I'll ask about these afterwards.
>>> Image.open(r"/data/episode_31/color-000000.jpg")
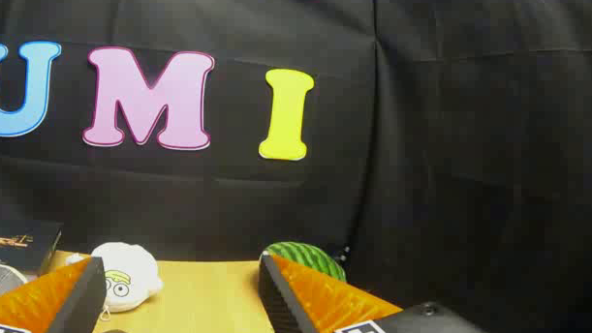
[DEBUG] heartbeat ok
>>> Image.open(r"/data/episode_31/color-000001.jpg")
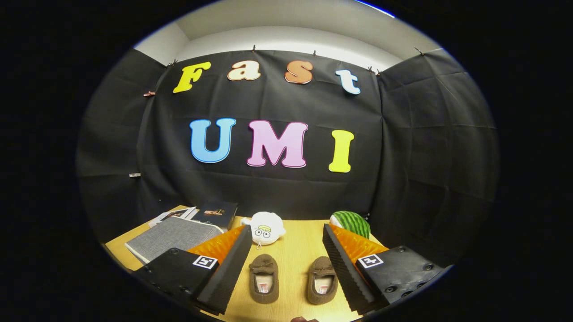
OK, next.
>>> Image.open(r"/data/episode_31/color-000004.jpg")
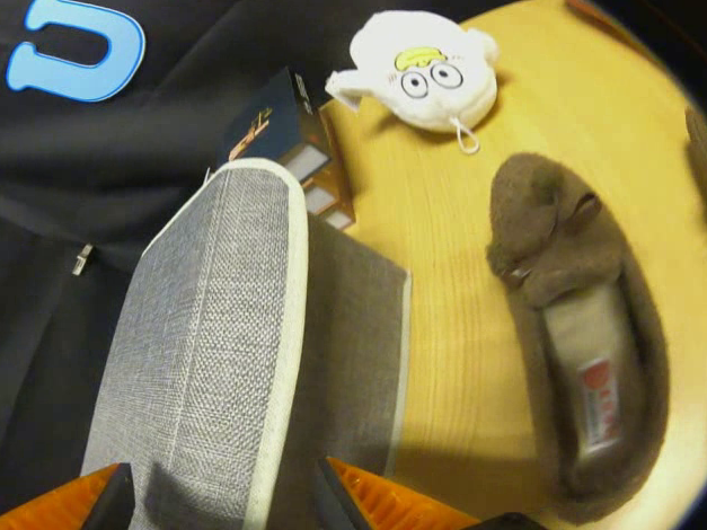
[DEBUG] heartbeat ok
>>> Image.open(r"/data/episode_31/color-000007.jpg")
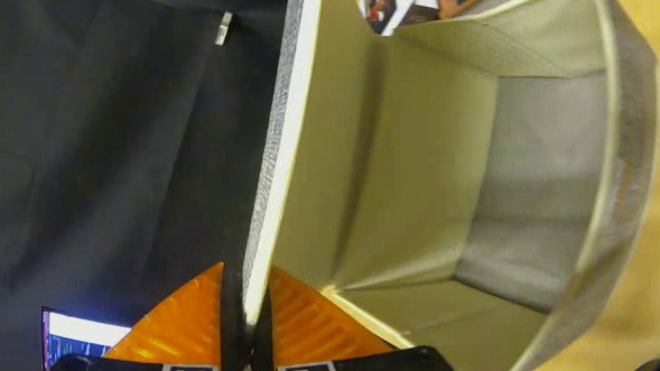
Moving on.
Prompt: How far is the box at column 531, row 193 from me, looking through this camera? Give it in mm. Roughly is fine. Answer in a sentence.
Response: The depth is 337 mm.

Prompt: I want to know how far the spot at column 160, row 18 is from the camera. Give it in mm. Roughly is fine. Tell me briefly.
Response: 902 mm, roughly.

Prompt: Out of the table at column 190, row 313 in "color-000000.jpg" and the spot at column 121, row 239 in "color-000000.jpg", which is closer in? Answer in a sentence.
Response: That would be the table at column 190, row 313 in "color-000000.jpg".

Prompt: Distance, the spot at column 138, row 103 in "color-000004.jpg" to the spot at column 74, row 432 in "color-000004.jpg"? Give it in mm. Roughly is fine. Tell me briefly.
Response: Close to 1016 mm.

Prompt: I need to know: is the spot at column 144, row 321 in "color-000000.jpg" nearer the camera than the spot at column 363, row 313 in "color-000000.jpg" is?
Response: no

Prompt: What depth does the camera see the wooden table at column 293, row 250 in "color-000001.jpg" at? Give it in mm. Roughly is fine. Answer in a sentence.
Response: That's 502 mm.

